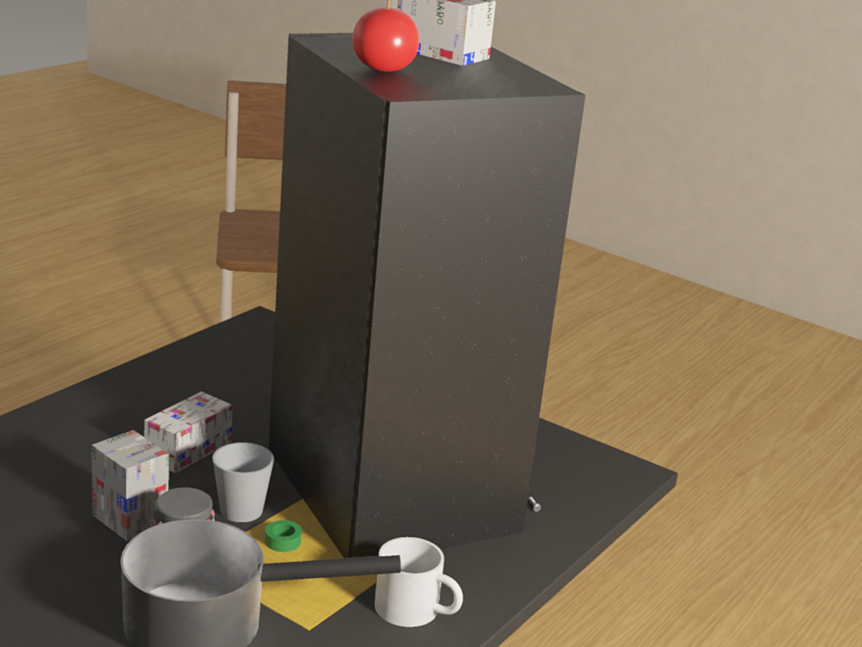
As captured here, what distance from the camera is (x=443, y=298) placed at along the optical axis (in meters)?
1.664

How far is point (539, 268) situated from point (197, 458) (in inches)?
24.58

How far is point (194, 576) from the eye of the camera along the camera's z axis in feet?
5.620

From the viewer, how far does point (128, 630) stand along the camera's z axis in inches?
62.68

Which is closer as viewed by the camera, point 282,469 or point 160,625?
point 160,625

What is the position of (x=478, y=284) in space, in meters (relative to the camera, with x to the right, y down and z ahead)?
(0.060, -0.049, 1.679)

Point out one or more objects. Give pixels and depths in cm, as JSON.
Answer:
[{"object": "mug", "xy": [414, 590], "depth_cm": 165.6}, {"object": "pot", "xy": [207, 574], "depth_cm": 171.1}]

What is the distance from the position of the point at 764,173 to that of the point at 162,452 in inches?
134.00

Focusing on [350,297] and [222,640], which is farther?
[350,297]

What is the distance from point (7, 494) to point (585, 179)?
3.644m

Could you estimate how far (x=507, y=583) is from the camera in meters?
1.782

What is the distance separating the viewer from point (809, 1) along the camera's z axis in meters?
4.462

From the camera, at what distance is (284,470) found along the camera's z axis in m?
1.982

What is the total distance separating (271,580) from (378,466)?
0.705ft

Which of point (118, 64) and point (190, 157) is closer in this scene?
point (190, 157)

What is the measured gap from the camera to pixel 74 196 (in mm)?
5253

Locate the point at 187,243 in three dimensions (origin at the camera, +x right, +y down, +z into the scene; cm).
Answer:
(-90.0, -29.6, 492.0)

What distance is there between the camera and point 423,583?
165.5 cm
